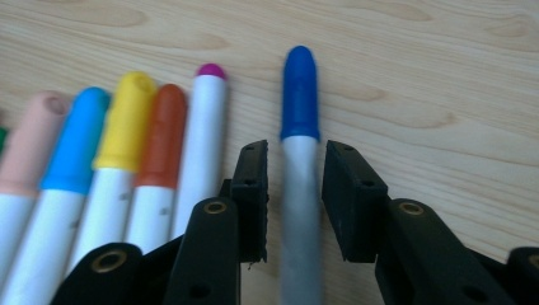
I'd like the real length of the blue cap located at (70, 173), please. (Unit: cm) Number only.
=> 4.5
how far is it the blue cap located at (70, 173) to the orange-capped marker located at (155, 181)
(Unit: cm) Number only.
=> 3.4
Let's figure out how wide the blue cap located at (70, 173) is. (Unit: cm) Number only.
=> 1.5
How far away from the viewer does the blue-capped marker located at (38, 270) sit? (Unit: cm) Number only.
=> 9.5
